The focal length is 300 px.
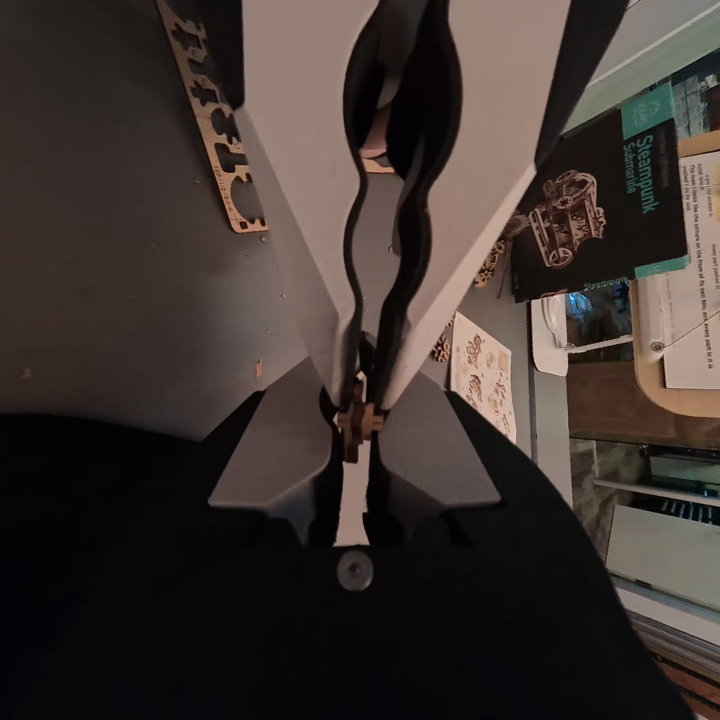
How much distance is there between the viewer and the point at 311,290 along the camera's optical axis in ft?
0.21

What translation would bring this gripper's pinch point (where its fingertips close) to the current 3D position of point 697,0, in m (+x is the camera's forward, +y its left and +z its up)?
(1.827, -2.215, 2.345)

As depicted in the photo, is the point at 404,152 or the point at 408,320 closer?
the point at 408,320

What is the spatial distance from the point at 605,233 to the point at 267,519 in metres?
0.46

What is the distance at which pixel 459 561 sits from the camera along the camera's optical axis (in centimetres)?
5.1

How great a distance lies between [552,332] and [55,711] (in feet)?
2.00

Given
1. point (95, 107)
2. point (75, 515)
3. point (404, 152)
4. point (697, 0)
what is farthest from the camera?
point (697, 0)

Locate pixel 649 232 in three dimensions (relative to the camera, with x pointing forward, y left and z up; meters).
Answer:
(0.322, -0.309, 0.136)

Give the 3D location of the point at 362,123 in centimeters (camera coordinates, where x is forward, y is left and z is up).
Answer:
(9.2, -0.1, 7.2)

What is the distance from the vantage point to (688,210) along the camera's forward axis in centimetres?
36.2

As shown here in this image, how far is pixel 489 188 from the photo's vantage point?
6.3 cm

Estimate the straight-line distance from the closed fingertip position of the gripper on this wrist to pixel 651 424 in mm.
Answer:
2800

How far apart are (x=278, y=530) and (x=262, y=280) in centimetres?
16.0

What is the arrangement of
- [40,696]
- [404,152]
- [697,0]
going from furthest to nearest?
1. [697,0]
2. [404,152]
3. [40,696]

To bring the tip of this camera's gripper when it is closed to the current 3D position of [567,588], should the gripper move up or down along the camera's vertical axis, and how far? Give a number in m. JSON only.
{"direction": "down", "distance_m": 0.052}

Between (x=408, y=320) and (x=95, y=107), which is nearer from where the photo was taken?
(x=408, y=320)

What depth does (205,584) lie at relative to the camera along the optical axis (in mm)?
49

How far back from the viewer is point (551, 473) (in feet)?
1.58

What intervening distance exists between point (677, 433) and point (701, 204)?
2407 millimetres

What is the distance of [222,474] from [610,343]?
21.72 inches

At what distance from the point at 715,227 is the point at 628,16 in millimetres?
3442

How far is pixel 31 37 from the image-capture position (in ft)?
0.42

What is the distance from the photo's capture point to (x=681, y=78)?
236.4 centimetres

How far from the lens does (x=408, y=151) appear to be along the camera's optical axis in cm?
8.9

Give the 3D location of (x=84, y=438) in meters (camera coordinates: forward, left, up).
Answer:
(0.119, 0.108, -0.031)

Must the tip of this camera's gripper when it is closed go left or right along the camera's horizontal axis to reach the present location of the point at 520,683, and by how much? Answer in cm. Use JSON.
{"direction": "right", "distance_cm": 2.2}
